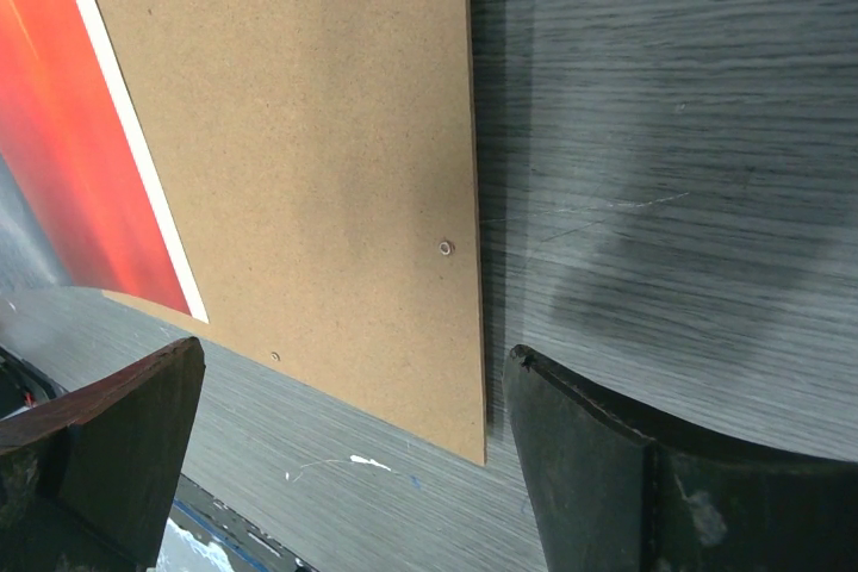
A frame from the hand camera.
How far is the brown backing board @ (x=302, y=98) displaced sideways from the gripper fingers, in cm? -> Looks like 1.6 cm left.
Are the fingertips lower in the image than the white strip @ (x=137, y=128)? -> Yes.
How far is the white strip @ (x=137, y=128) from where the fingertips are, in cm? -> Roughly 16.4 cm.
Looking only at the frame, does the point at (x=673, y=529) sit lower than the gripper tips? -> Yes.
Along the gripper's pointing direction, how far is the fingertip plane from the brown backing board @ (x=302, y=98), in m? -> Roughly 0.073 m.
